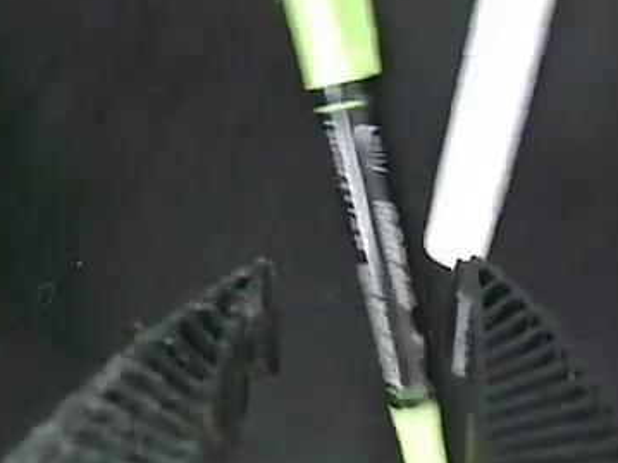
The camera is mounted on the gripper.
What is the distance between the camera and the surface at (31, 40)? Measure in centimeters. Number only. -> 18.9
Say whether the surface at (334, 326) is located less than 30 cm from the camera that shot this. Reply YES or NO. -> YES
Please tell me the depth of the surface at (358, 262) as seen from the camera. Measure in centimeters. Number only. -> 18.9
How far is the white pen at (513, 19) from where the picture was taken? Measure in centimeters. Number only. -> 17.8
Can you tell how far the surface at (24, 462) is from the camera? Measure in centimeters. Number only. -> 9.2
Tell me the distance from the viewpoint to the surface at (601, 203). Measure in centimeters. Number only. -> 18.6
